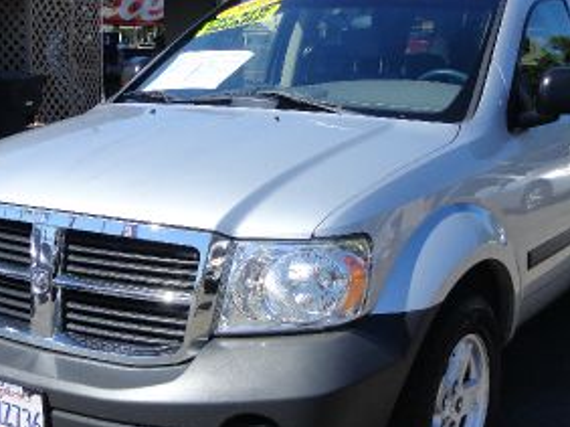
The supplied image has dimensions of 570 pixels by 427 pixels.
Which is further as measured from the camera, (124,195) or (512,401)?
(512,401)

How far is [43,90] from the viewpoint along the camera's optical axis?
14.1 meters

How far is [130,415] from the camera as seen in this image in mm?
2696

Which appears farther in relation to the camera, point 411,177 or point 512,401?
point 512,401

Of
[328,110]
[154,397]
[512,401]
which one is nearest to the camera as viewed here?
[154,397]

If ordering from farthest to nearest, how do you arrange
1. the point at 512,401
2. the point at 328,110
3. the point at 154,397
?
1. the point at 512,401
2. the point at 328,110
3. the point at 154,397

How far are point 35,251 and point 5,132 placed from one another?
35.3 feet

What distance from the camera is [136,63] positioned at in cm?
1941

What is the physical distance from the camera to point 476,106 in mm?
3613

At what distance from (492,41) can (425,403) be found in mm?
1549

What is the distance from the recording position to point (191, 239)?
2.76 meters

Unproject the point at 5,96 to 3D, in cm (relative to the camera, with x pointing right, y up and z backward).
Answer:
(-356, 149, -1287)

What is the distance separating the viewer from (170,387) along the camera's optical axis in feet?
8.81

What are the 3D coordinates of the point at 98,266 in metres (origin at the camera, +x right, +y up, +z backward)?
(-0.54, -0.15, -2.92)

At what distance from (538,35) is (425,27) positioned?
524mm

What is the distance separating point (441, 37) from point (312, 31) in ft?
1.95

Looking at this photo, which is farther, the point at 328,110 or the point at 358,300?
the point at 328,110

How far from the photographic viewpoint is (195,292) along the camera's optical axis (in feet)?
9.04

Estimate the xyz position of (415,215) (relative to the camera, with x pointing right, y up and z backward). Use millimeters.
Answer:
(388, -7, -3002)

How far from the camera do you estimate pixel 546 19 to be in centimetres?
437

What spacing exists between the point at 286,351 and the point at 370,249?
0.37 m

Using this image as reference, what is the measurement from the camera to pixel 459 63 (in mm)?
3837

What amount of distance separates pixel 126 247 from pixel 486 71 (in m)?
1.61
